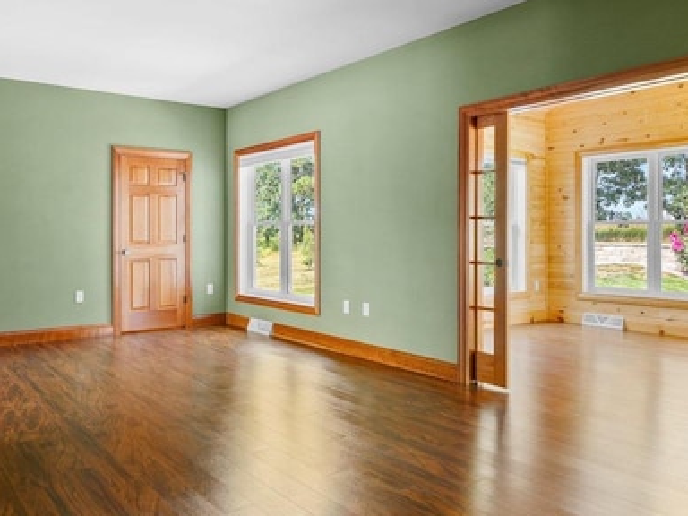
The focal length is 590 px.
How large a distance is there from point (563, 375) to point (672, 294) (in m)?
2.91

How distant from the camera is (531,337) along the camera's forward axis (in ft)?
22.1

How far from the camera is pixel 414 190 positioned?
491 centimetres

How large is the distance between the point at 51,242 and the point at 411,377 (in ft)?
12.5

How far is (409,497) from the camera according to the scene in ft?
8.44

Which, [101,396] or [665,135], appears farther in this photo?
[665,135]

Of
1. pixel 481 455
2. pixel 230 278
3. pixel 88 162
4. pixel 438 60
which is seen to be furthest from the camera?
pixel 230 278

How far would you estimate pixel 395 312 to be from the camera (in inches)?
200

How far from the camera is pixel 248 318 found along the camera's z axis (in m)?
6.80

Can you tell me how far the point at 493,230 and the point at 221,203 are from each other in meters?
3.70

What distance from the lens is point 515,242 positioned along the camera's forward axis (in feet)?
26.1

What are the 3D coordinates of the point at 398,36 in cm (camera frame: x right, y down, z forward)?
(42, -177, 474)

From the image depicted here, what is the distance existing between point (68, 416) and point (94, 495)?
3.88ft

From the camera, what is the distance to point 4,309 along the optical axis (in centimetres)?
544

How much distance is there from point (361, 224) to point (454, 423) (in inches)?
89.2

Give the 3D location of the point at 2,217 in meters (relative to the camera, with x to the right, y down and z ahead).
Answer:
(-3.36, -0.39, 5.40)

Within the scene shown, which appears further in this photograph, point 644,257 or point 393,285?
point 644,257

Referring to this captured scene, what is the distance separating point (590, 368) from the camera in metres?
5.23

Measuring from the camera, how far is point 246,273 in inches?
274

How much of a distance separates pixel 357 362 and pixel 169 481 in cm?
273

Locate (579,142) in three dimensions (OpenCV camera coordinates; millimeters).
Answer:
(2926, -1469, 7826)

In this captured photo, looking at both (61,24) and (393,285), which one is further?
(393,285)

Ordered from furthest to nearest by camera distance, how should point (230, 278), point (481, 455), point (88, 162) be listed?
point (230, 278) → point (88, 162) → point (481, 455)
